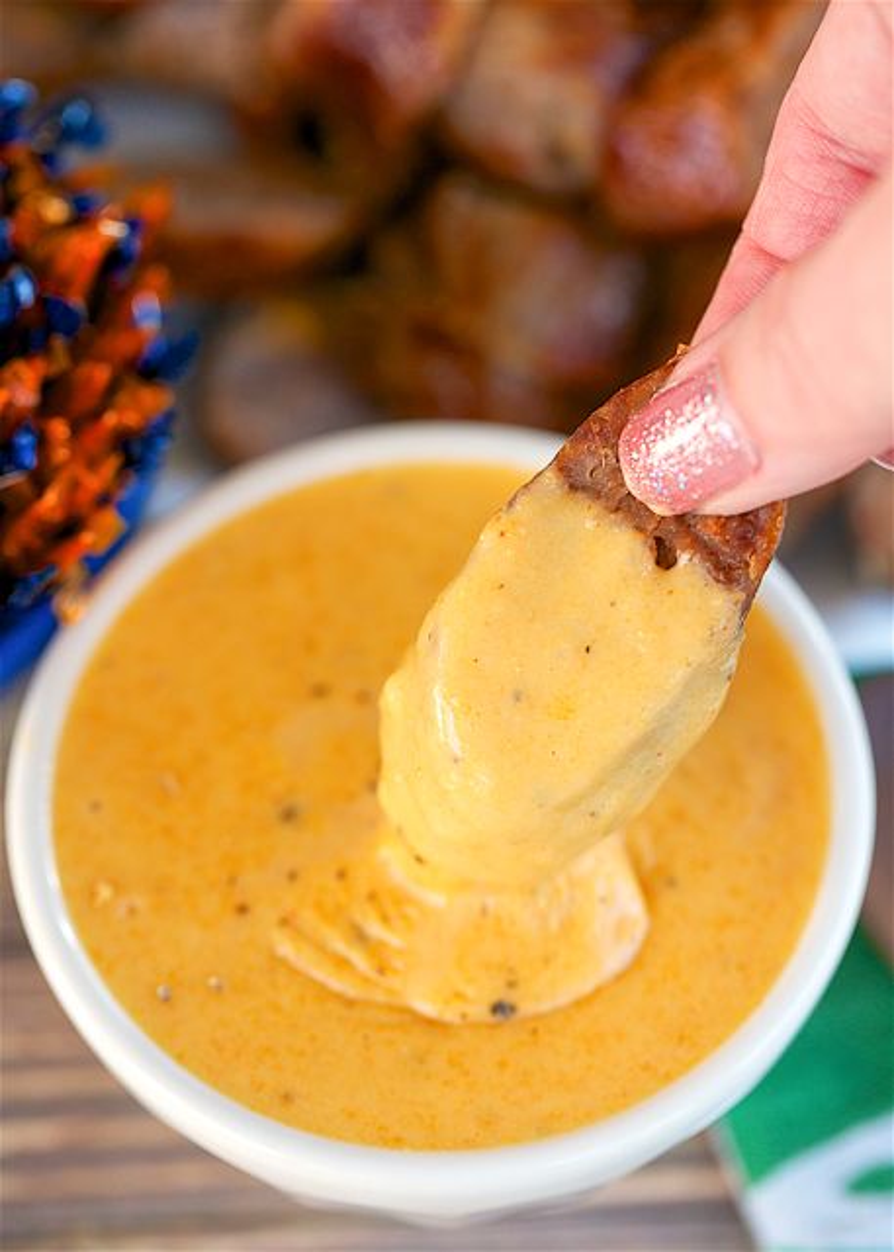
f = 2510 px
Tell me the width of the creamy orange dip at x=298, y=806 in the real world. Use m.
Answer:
From the image, the width of the creamy orange dip at x=298, y=806 is estimated at 0.087 metres.
